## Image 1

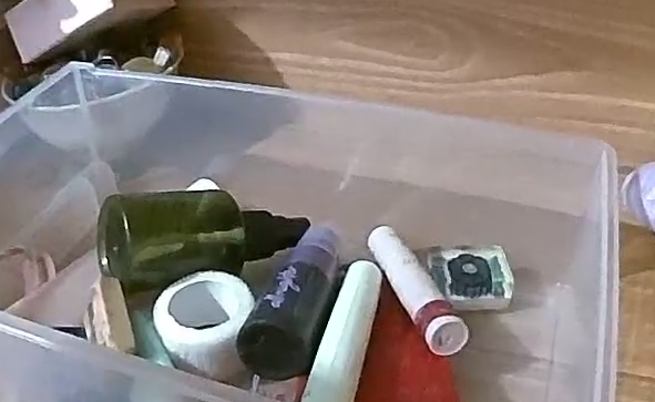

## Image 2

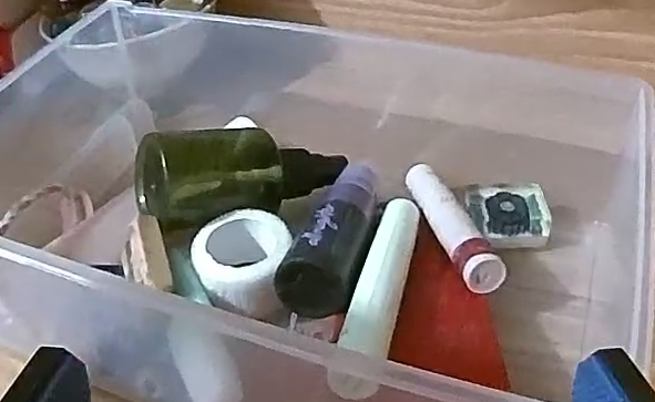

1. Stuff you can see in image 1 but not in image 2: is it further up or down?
up
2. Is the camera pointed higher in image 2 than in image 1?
no
